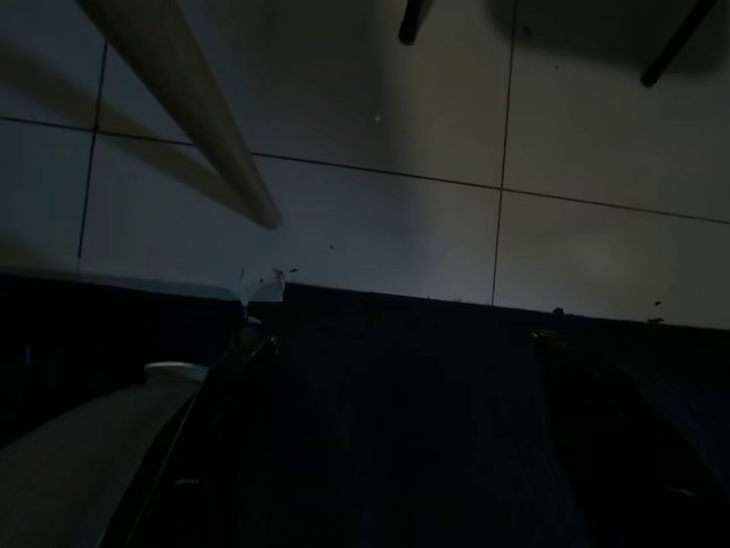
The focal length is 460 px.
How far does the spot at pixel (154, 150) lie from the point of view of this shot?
64.0 cm
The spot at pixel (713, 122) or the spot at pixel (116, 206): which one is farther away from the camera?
the spot at pixel (713, 122)
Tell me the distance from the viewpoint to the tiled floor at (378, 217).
68.8 cm
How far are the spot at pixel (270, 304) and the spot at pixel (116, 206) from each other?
24.5 cm
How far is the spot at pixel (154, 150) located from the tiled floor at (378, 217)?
32.5 cm
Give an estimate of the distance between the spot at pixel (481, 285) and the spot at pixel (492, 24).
42.0 cm
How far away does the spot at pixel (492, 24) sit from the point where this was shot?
74.5 cm
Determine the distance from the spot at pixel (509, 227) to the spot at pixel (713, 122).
45.4 cm
